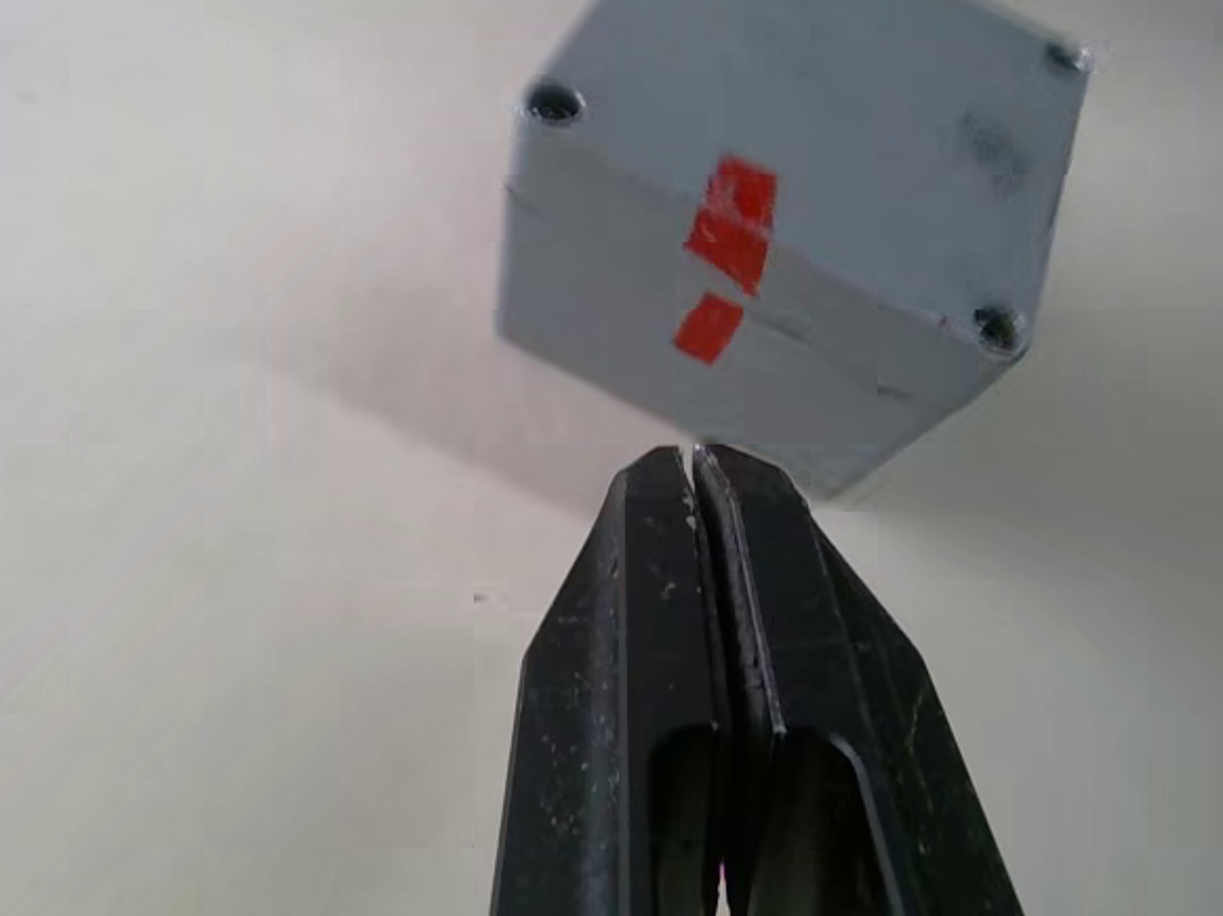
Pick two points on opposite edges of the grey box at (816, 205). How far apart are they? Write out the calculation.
True span ≈ 7.4 cm
Opposite edges: (545, 72), (1034, 313)
Span in the image = √((1034 - 545)² + (313 - 72)²) = 545 px
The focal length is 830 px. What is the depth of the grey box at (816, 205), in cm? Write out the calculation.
Depth = focal length · true span / span in the image = 830 · 7.4 / 545 = 11.3 cm
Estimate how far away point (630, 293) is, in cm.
13.0
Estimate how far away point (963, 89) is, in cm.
13.0
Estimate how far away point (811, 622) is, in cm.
6.4
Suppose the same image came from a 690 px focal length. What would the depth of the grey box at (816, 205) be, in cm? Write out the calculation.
Depth = focal length · true span / span in the image = 690 · 7.4 / 545 = 9.4 cm
